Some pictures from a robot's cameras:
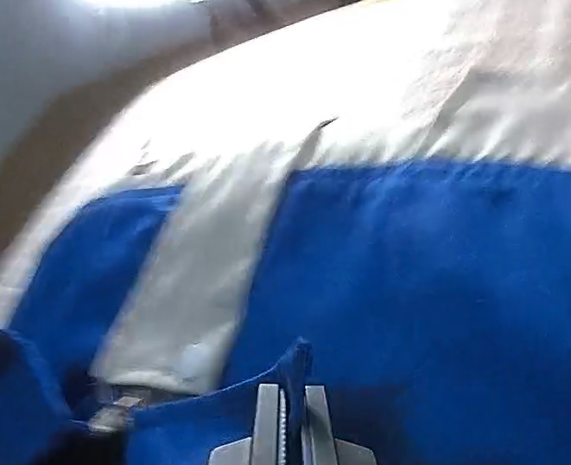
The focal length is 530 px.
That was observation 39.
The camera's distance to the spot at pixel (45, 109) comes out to 2.576 m.
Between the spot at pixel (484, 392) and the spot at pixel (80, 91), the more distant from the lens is the spot at pixel (80, 91).
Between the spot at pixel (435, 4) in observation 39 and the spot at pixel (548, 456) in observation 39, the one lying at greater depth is the spot at pixel (435, 4) in observation 39.
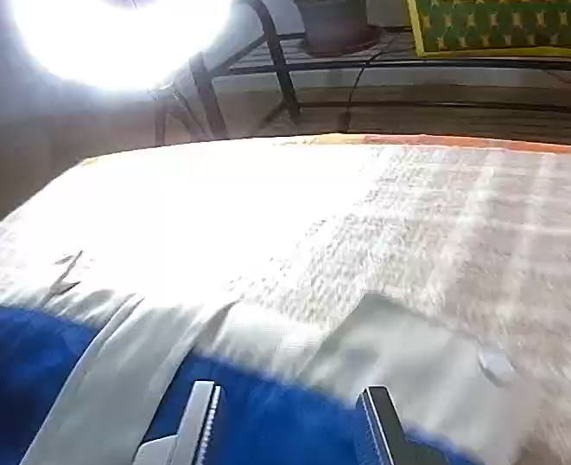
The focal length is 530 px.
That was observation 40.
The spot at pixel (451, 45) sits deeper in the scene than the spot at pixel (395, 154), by 0.444 m.
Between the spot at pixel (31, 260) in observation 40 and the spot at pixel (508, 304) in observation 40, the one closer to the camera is the spot at pixel (508, 304) in observation 40.
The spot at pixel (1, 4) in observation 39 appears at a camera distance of 2.252 m.
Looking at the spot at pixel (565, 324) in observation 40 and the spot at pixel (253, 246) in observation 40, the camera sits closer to the spot at pixel (565, 324) in observation 40.
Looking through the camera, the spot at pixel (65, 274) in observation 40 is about 0.426 m away.
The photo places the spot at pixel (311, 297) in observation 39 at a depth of 0.172 m.
